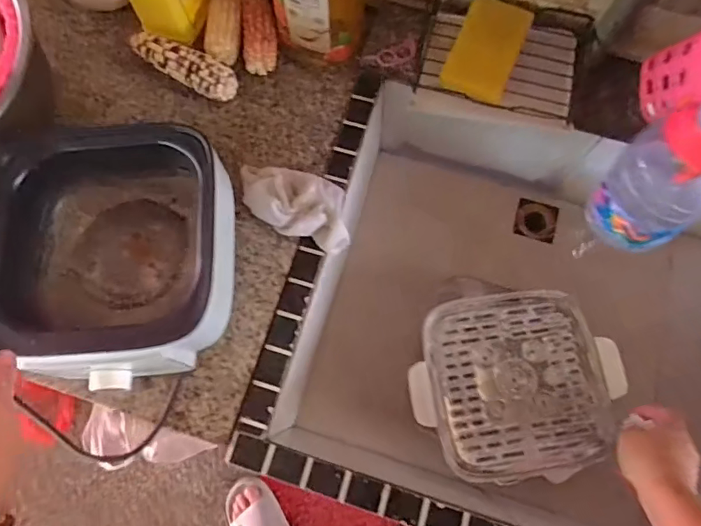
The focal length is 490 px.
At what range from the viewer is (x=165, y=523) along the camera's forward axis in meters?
1.197

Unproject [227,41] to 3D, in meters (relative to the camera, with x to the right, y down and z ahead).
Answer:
(-0.160, -0.288, 0.630)

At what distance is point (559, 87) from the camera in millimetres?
632

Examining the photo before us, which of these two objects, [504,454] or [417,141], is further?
[417,141]

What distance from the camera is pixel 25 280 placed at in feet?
1.646

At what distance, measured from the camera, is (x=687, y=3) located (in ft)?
1.863

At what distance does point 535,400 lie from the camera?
0.659 metres

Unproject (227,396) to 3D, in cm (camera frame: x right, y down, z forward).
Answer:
(-13.5, 14.5, 54.4)

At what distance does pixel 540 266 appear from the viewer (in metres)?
0.837

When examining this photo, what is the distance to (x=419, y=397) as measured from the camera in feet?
2.043

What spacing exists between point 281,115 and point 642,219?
1.460 feet

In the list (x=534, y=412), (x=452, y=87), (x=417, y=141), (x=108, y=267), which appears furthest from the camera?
(x=417, y=141)

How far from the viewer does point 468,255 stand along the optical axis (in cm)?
93.1

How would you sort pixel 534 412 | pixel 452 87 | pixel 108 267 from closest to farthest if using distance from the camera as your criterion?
1. pixel 108 267
2. pixel 452 87
3. pixel 534 412

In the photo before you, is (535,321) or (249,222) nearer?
(249,222)

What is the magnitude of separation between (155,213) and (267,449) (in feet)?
0.937

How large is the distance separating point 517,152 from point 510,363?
33.1 cm

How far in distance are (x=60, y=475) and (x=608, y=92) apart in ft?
4.612

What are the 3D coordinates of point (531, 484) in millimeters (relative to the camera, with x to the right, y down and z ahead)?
(282, 345, 788)

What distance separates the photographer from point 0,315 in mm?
468

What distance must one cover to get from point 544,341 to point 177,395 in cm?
46.7

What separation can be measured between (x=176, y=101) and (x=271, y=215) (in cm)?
22.7

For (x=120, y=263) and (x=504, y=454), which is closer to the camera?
(x=120, y=263)
